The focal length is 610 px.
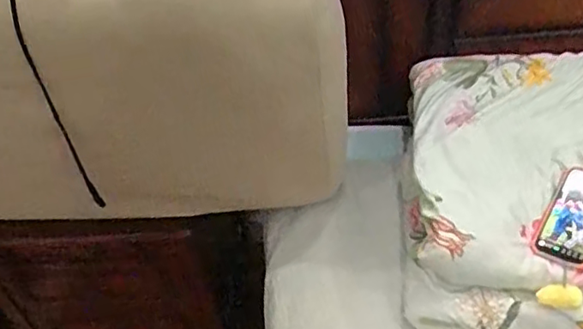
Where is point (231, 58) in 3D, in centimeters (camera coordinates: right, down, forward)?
(-10.0, -17.5, 101.8)

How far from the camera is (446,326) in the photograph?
90.7cm

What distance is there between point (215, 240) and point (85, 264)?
0.901 ft

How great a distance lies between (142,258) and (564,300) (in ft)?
2.636

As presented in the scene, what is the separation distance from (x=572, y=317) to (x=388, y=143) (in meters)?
0.569

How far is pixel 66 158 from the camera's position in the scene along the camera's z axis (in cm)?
120.4

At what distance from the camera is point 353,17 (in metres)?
1.186

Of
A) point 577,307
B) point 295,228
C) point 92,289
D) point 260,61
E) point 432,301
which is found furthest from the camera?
point 92,289

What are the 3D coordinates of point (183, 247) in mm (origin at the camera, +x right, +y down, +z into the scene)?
(-222, 170, 1246)

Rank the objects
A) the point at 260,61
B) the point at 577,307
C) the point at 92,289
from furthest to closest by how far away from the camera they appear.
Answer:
the point at 92,289
the point at 260,61
the point at 577,307

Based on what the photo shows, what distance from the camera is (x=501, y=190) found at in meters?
0.889

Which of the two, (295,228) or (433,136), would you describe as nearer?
(433,136)

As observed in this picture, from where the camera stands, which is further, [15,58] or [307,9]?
[15,58]

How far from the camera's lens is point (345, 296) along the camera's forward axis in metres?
1.035

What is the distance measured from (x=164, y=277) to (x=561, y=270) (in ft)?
2.568

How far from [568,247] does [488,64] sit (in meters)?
0.364

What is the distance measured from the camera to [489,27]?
1.168 m

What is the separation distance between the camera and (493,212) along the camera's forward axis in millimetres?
864

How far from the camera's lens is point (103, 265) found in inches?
49.37

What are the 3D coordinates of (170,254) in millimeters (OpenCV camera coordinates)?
(-250, 186, 1256)

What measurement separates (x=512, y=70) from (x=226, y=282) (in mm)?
711

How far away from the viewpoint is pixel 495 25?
3.819ft

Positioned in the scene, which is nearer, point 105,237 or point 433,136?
point 433,136
